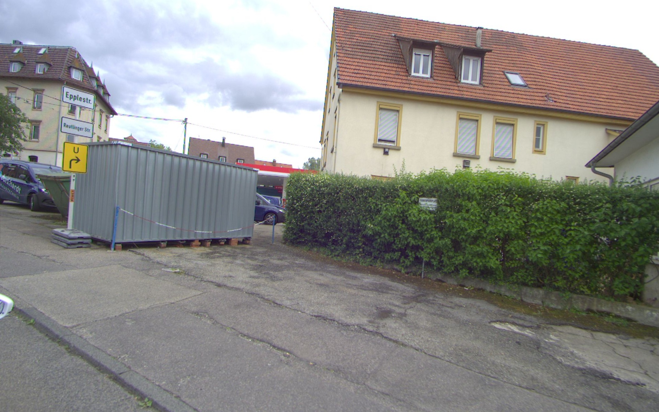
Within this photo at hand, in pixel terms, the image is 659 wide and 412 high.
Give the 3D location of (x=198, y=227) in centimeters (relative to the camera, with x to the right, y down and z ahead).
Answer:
(-343, 31, 878)

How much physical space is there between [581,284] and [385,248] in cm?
429

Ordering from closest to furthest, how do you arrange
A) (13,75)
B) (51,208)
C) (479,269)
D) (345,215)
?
(479,269) → (345,215) → (51,208) → (13,75)

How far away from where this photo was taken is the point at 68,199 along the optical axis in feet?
34.6

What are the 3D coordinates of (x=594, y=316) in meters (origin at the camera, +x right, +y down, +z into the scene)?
(4.95, 1.83, 6.36)

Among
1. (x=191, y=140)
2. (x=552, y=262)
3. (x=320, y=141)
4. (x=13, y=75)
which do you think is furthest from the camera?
(x=191, y=140)

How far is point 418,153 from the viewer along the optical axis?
1470 centimetres

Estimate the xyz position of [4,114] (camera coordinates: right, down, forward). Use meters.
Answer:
(-28.91, -8.57, 30.00)

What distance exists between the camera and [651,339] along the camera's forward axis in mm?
5315

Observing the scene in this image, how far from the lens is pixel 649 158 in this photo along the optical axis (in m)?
8.30

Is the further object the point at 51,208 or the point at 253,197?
the point at 51,208

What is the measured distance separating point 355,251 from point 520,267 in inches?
163

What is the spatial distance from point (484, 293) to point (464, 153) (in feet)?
29.2

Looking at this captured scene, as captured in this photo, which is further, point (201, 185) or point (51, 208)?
point (51, 208)

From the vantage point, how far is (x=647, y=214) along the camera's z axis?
6.06m

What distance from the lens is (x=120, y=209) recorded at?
7.03 m

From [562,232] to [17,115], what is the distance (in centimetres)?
4121

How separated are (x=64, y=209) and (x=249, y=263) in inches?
312

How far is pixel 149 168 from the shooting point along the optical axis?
7533mm

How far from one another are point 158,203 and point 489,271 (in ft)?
25.3

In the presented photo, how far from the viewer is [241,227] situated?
10009 mm

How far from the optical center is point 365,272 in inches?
328

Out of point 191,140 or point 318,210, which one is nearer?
point 318,210
